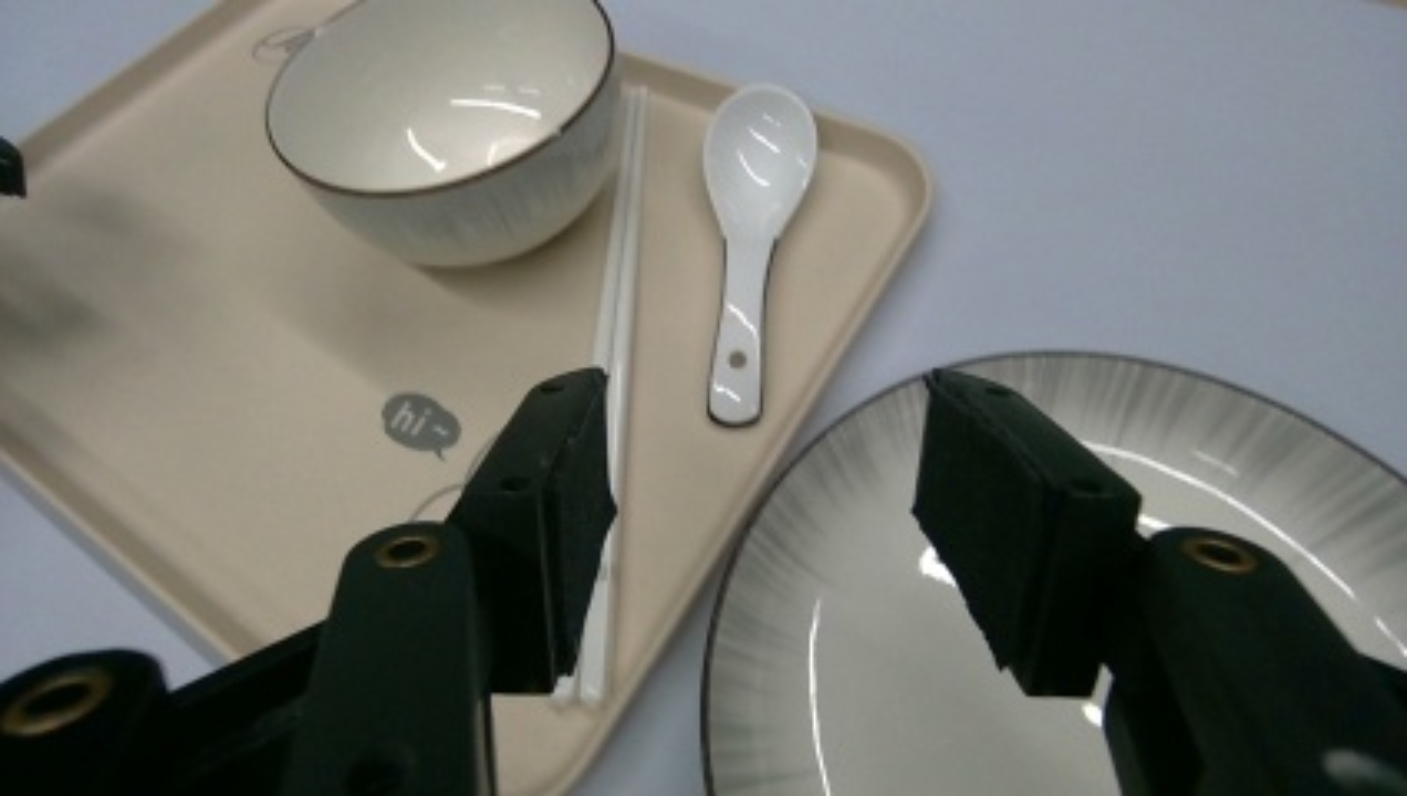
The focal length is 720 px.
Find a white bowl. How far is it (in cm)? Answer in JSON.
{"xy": [443, 97], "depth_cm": 27.8}
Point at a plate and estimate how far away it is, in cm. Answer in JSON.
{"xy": [861, 704], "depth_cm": 18.7}
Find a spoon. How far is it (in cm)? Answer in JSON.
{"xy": [758, 144], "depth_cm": 26.9}
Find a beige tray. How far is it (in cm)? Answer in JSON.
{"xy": [217, 336], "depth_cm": 27.2}
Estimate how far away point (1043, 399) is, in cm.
20.1
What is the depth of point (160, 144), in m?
0.334
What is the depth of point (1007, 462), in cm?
7.9
